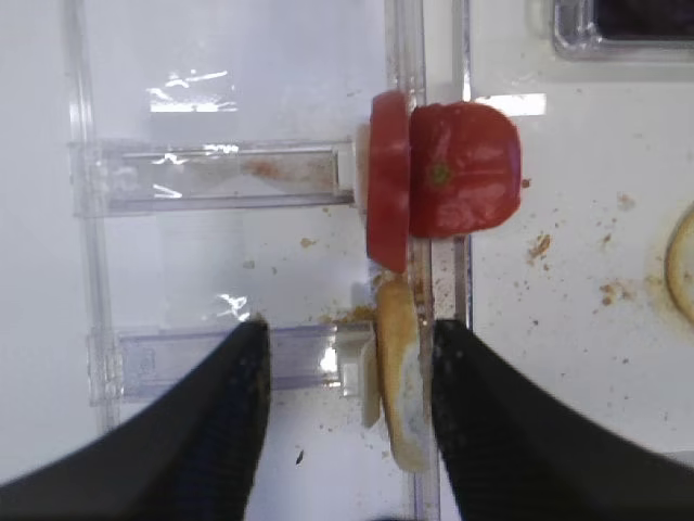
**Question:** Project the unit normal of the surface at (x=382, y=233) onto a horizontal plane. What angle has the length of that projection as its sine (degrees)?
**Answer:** ~35°

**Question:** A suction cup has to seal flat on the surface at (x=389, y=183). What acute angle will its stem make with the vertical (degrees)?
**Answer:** ~10°

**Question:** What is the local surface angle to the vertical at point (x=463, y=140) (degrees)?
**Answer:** ~73°

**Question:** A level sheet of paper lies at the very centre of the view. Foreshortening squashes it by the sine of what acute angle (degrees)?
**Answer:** ~82°

